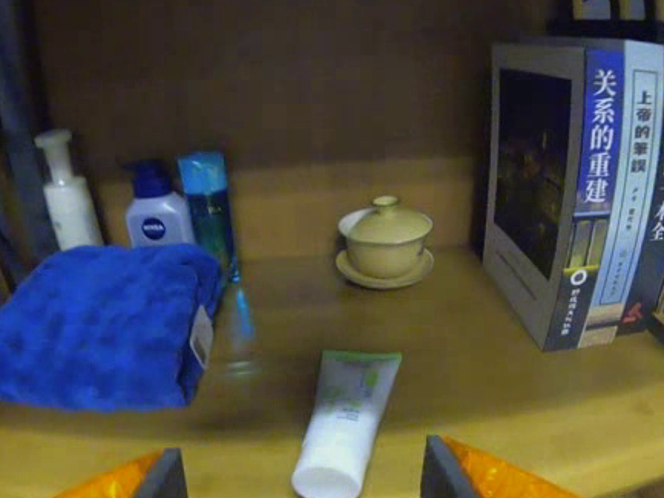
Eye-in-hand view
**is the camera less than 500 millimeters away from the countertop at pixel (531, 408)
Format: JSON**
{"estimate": true}

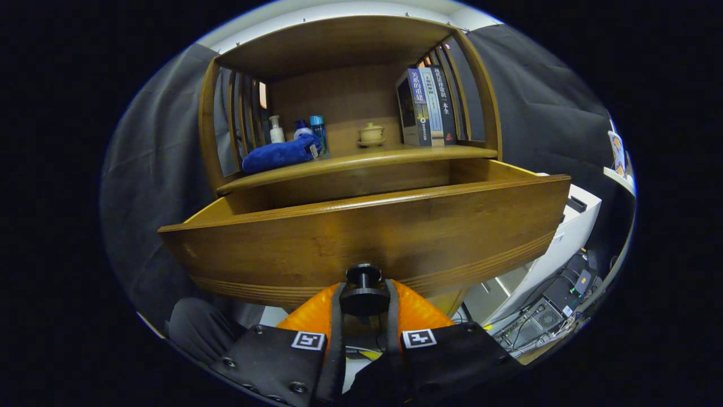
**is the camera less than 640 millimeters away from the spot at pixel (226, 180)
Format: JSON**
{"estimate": true}

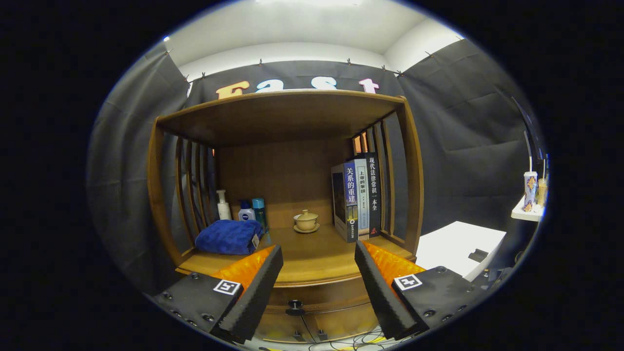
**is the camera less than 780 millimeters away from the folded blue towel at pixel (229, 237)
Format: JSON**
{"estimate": true}

